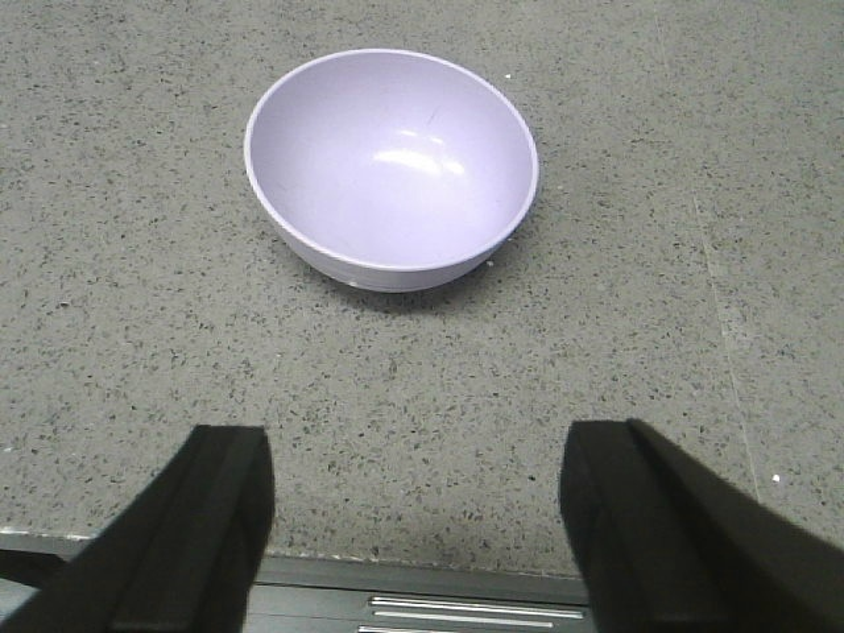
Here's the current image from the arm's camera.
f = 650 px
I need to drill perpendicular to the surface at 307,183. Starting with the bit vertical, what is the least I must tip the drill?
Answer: about 35°
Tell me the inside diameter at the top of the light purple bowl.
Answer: about 12.7cm
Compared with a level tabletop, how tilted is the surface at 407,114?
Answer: about 53°
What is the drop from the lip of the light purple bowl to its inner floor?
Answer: about 4.4cm
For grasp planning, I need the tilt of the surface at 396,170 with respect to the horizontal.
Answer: about 12°
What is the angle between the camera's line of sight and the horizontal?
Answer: about 60°
